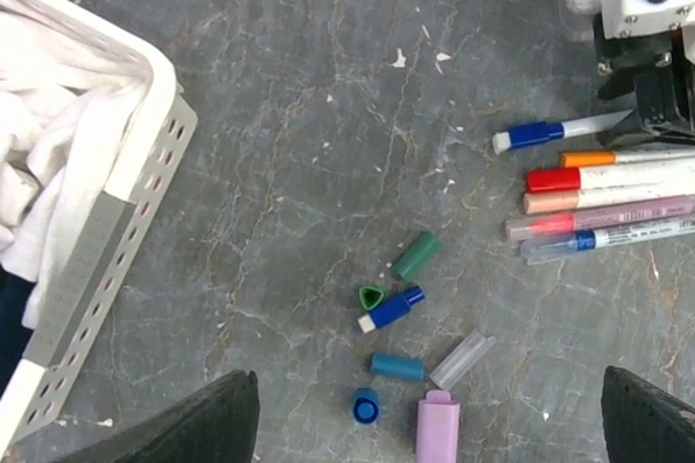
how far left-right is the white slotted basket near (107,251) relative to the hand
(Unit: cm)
Laterally, the white slotted basket near (107,251) lies away from the gripper tips by 14.1 cm to the left.

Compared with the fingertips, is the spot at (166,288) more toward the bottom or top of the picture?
The spot at (166,288) is closer to the top edge than the fingertips.

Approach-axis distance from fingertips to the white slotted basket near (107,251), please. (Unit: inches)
The remaining forward travel before the fingers are even with the white slotted basket near (107,251) is 4.0 in.

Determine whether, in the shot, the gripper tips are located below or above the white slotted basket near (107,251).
In the shot, the gripper tips are below the white slotted basket near (107,251).

